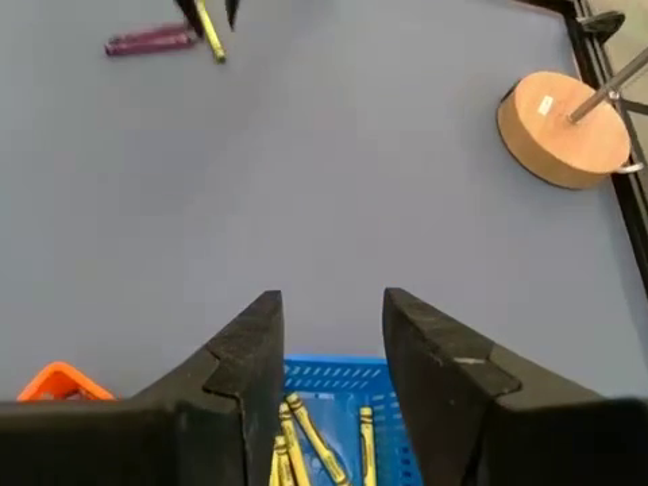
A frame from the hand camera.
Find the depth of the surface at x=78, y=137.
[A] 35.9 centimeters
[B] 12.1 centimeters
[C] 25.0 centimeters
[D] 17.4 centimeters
[A]
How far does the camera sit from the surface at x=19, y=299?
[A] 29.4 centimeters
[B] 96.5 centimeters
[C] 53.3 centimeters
[A]
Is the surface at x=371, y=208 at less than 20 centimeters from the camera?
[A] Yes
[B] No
[B]
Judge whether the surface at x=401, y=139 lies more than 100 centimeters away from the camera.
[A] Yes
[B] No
[B]
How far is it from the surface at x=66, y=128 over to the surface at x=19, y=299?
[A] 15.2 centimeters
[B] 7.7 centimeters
[A]
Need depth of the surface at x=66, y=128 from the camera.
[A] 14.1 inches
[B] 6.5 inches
[A]
